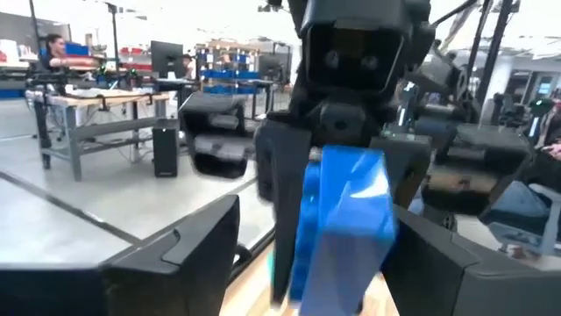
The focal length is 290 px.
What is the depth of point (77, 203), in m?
2.657
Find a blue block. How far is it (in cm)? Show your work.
Position in the image: (347, 245)
Opposite edges: (299, 228), (394, 239)
Span in the image = sqrt((394 - 299)^2 + (239 - 228)^2) = 96 px
Actual span ≈ 2.6 cm
Distance from the camera = focal length * actual span / span in the image = 290 * 2.6 / 96 = 7.9 cm
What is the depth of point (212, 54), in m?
4.918
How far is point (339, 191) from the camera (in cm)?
8.4
